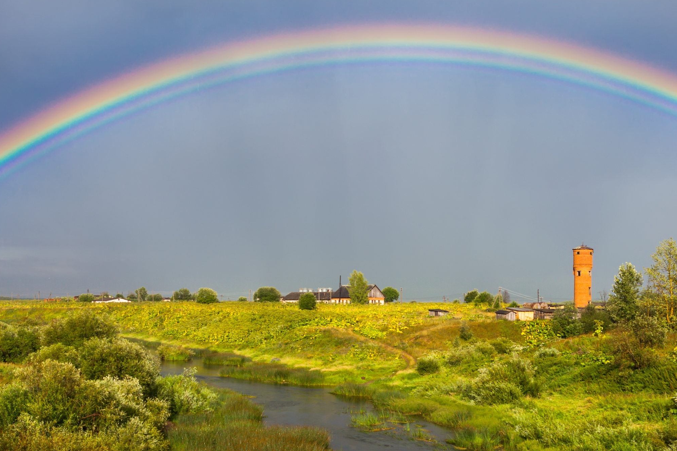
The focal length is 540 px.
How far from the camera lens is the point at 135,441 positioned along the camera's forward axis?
1906 cm

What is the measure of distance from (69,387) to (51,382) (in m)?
0.71

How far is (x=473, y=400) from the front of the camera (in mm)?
33023

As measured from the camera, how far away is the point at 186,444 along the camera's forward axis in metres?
23.0

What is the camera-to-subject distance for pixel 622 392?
2813 cm

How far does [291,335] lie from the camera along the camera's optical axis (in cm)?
7236

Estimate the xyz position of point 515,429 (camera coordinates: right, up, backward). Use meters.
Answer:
(8.92, -10.30, -25.42)

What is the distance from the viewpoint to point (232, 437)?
2368 centimetres

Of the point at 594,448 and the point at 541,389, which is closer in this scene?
the point at 594,448

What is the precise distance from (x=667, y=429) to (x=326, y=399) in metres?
23.5

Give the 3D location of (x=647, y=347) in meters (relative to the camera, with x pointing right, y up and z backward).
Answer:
(19.87, -7.92, -32.22)

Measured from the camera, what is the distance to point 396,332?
226ft

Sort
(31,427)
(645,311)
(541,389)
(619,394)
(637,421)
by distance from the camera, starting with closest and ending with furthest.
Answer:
(31,427) → (637,421) → (619,394) → (541,389) → (645,311)

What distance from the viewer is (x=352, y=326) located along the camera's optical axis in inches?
2876

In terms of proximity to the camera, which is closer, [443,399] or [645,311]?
[443,399]

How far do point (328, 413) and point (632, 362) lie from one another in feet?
61.9

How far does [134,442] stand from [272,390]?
24802 millimetres

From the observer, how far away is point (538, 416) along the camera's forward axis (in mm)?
26945

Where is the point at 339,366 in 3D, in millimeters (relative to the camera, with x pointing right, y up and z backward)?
(304, -14672, -54230)

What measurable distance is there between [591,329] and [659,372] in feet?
99.5

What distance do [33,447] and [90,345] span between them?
1669 cm

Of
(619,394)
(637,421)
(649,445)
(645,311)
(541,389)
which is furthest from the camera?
(645,311)

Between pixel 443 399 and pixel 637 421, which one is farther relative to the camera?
pixel 443 399
